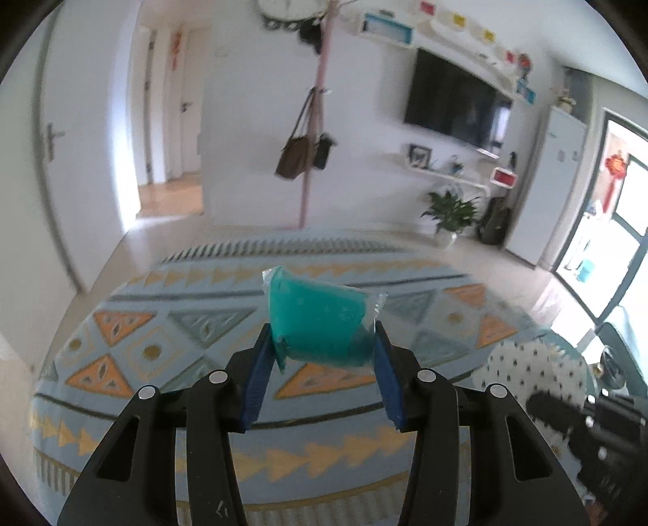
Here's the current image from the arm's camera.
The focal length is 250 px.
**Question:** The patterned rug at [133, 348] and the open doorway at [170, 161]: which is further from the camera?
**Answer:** open doorway

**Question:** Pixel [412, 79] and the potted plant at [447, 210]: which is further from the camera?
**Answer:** potted plant at [447, 210]

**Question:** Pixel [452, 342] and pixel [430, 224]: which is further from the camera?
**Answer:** pixel [430, 224]

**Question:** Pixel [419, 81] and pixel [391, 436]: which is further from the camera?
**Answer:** pixel [419, 81]

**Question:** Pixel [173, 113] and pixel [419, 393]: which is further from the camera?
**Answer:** pixel [173, 113]

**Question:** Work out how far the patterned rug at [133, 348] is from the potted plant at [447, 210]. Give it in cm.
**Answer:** 204

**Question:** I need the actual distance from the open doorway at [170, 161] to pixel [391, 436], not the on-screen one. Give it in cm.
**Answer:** 341

